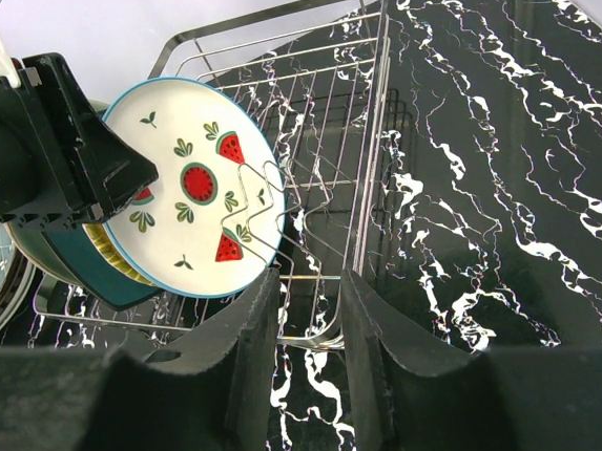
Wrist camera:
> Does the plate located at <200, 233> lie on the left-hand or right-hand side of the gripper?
left
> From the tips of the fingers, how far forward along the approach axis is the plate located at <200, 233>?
15.9 centimetres
